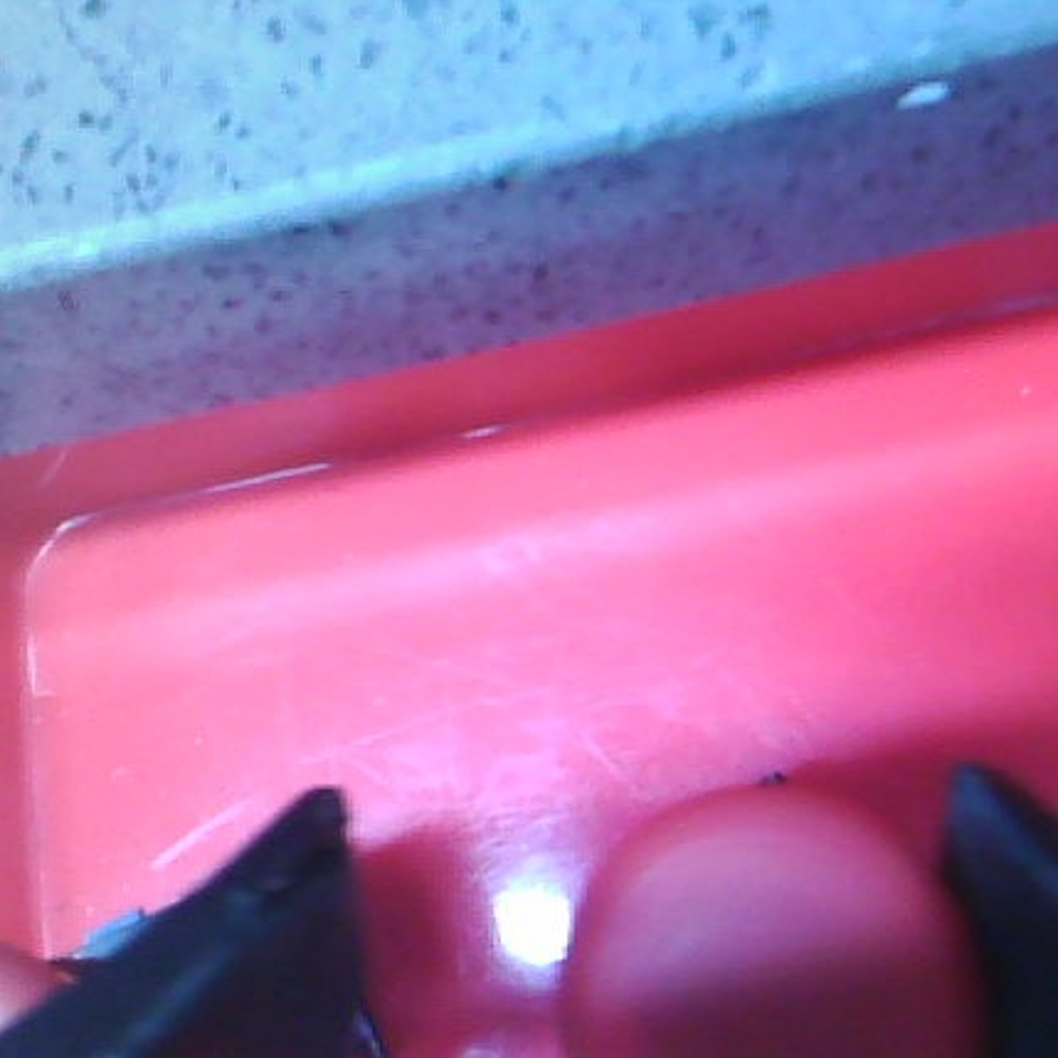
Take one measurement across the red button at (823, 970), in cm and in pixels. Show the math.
Actual span ≈ 3.6 cm
Edge pixels: (565, 970), (977, 970)
Span in the image = 977 − 565 = 412 px
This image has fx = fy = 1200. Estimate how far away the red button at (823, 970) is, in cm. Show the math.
Distance = focal length × actual span / span in the image = 1200 × 3.6 / 412 = 10.5 cm
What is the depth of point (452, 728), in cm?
19.0
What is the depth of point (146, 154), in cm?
11.4
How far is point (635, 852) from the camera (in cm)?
11.2
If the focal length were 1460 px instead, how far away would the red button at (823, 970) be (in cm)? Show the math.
Distance = focal length × actual span / span in the image = 1460 × 3.6 / 412 = 12.8 cm
